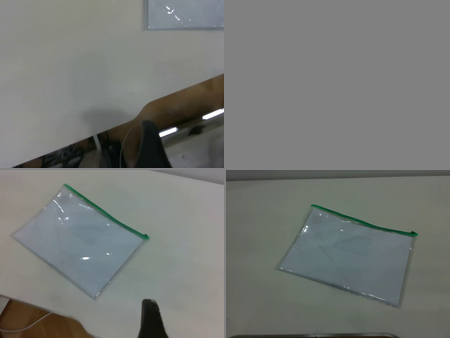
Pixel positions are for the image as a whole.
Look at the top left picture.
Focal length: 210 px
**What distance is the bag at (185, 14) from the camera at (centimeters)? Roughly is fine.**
about 50 cm

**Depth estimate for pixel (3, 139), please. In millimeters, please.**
about 471 mm

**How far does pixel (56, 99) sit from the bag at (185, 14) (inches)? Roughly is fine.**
about 14 in

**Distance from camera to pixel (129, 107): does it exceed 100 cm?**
no

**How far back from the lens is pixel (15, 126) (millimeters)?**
about 474 mm

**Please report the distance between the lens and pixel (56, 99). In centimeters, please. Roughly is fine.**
about 48 cm

